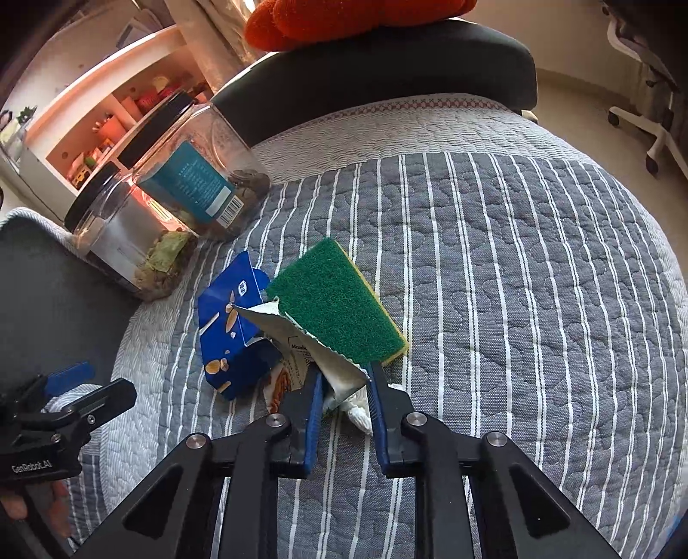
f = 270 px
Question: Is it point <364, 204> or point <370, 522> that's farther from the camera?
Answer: Point <364, 204>, it's more distant.

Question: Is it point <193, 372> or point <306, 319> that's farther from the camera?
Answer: Point <193, 372>, it's more distant.

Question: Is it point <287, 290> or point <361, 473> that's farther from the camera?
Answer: Point <287, 290>, it's more distant.

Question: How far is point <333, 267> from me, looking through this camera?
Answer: 16.5 cm from the camera.

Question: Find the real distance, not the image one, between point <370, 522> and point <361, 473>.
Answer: About 3.5 cm, straight-line.

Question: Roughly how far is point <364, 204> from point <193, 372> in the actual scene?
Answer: That's roughly 21.3 cm.

